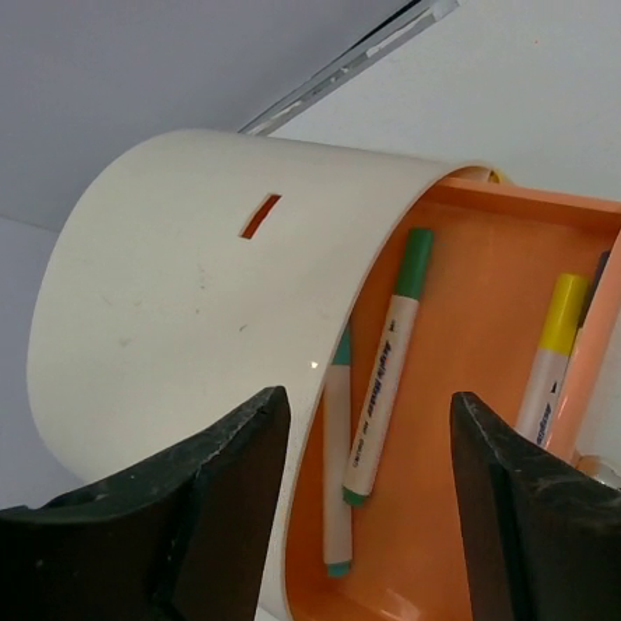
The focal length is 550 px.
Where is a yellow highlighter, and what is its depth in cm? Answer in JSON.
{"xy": [567, 304], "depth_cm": 20.7}
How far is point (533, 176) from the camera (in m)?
0.403
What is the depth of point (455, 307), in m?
0.234
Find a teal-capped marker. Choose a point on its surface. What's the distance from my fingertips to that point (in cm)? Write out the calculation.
Where the fingertips would meet: at (366, 402), depth: about 14.9 cm
Teal-capped marker: at (376, 406), depth: about 23.8 cm
Forward = object depth - fingertip depth = 23.8 - 14.9 = 8.9 cm
Right of the fingertips: about 0.1 cm
Down from the fingertips: about 1.1 cm
Straight-line distance = sqrt(forward^2 + right^2 + down^2) = sqrt(8.9^2 + 0.1^2 + 1.1^2) = 9.0 cm
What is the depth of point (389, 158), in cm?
21.9
